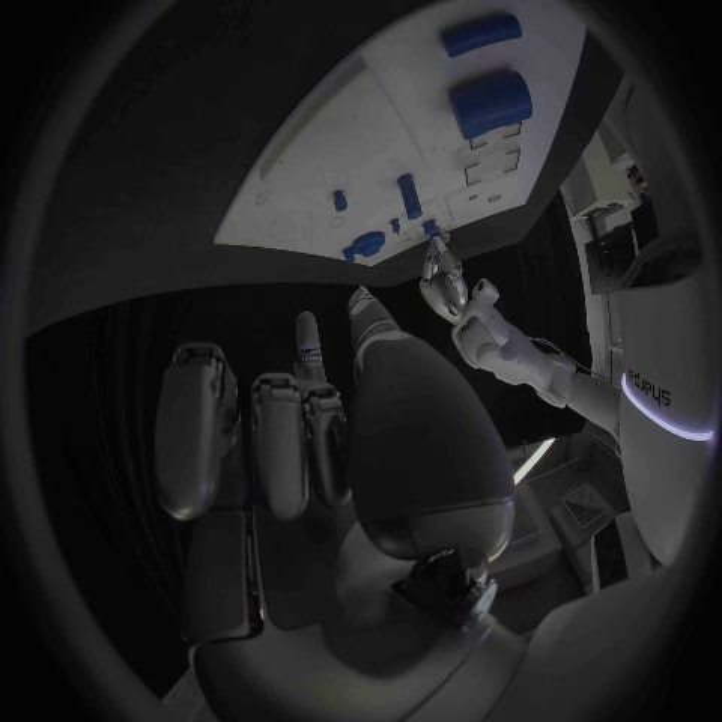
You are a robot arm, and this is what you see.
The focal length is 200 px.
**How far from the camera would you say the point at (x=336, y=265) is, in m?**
0.437 metres

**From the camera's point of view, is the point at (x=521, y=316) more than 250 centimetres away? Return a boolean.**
false

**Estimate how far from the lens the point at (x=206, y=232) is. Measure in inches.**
7.0 inches

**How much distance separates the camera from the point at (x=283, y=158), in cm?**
11.6 centimetres

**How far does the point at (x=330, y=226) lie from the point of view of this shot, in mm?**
263 millimetres

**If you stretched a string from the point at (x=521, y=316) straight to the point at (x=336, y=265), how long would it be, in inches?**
51.3 inches

